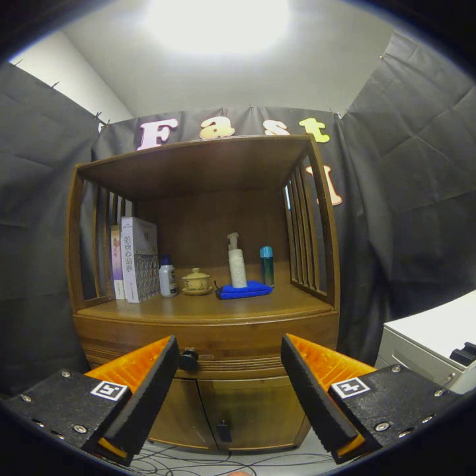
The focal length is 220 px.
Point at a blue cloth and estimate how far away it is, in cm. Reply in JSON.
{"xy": [229, 293], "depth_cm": 52.1}
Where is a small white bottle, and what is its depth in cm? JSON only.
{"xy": [166, 270], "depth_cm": 56.9}
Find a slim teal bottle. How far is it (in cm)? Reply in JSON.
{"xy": [266, 255], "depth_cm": 59.2}
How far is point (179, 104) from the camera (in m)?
2.34
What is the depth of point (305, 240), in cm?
48.6
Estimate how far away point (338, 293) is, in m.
0.33
